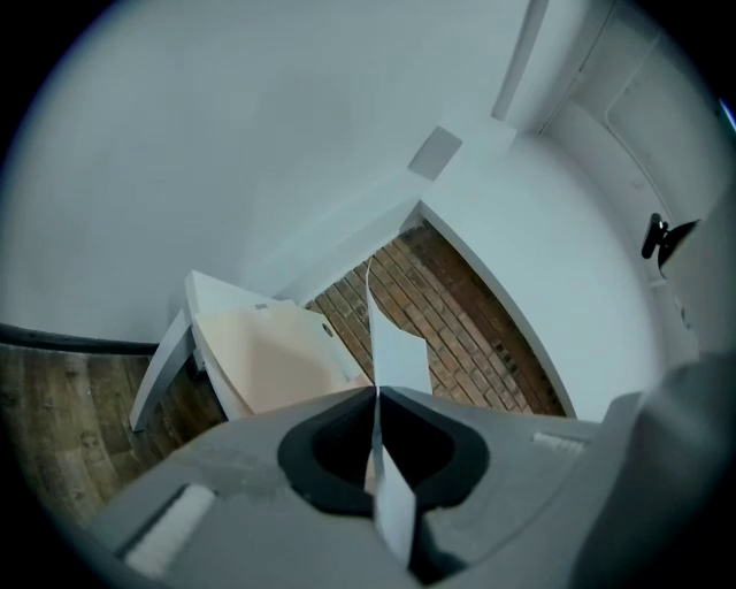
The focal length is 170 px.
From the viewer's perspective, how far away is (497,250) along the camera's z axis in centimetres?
62.2

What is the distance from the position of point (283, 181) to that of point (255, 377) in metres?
0.517

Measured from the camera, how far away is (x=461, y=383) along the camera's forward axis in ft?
2.191

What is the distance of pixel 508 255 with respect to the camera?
2.007 ft

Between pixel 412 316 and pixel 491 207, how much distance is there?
2.077ft

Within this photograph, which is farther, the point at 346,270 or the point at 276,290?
the point at 346,270

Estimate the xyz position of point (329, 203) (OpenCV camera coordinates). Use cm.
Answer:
(-16.0, -36.1, 60.3)

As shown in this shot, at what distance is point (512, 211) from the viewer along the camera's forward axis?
643 millimetres

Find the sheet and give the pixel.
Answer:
(397, 358)

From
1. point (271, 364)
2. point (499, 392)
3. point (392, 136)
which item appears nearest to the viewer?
point (271, 364)

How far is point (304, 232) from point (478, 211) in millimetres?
760

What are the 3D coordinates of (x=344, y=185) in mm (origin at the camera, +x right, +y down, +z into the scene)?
(-101, -418, 578)

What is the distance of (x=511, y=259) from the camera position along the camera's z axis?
608 millimetres

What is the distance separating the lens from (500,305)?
2.349 feet

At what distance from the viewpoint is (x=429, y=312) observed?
0.746 metres

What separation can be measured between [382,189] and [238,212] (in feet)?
1.796

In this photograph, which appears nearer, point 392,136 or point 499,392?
point 392,136

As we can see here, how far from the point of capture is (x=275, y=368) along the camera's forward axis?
0.246 m
